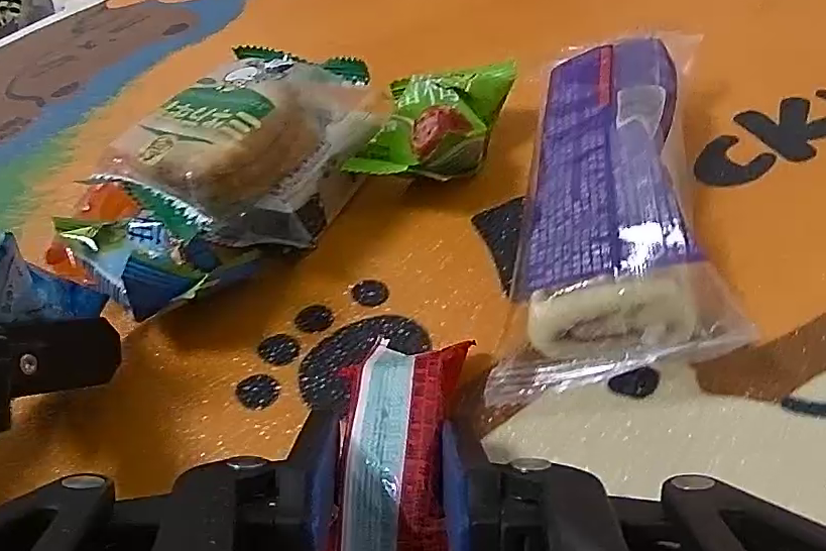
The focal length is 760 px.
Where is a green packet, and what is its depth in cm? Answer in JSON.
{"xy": [444, 118], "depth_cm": 23.6}
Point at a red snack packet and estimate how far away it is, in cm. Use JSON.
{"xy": [387, 528], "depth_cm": 12.0}
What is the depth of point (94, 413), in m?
0.211
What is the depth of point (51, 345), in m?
0.161
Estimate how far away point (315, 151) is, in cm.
22.1
